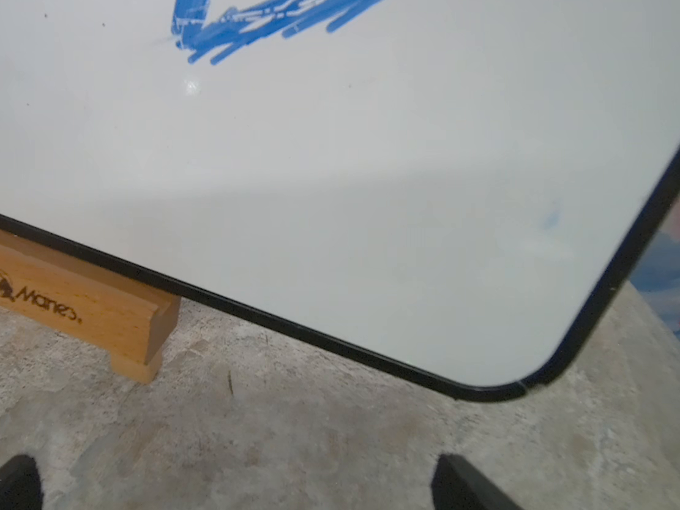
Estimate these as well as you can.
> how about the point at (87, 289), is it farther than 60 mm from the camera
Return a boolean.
true
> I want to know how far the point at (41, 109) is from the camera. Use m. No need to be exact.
0.12 m
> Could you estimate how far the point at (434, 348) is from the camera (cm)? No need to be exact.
14 cm
